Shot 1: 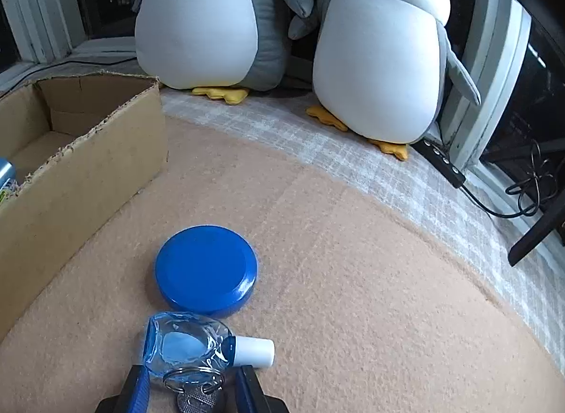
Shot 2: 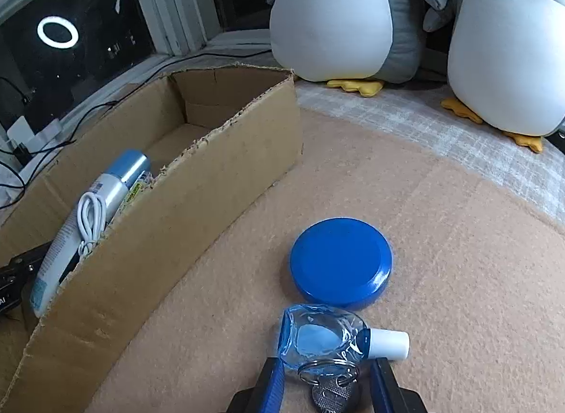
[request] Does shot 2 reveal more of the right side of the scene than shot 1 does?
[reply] no
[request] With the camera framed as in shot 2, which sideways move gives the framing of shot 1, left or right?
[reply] right
